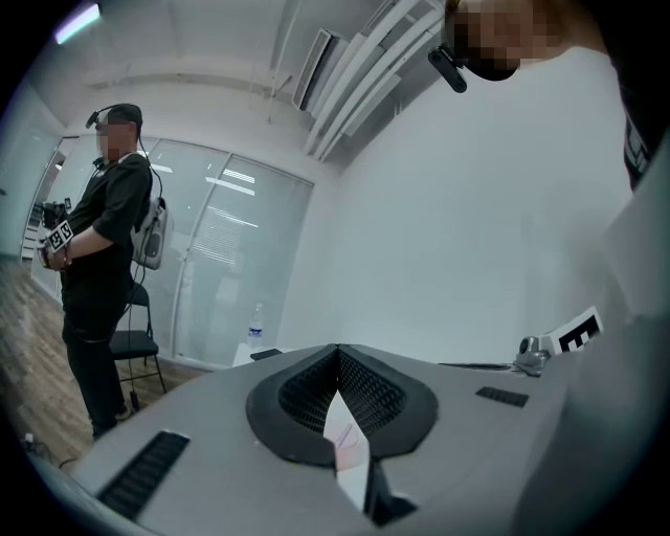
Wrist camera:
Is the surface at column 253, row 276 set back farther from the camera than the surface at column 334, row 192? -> no
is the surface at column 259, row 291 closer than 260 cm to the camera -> yes
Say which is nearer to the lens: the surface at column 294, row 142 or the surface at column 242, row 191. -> the surface at column 242, row 191
